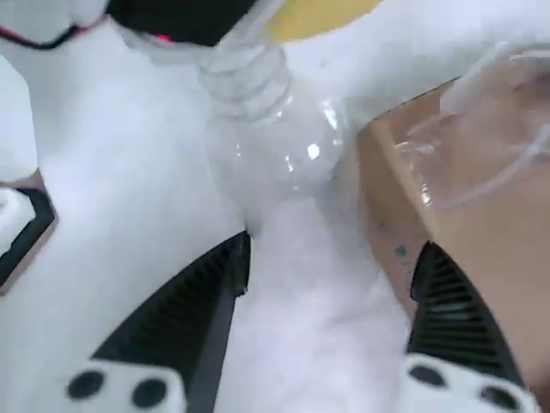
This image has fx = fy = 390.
Input: Is pixel <528, 201> further away from the camera than pixel <90, 253>?
Output: yes
Input: Depth reading at pixel <51, 257>?
Output: roughly 167mm
Input: What depth does the camera see pixel <320, 286> at?
Output: roughly 178mm
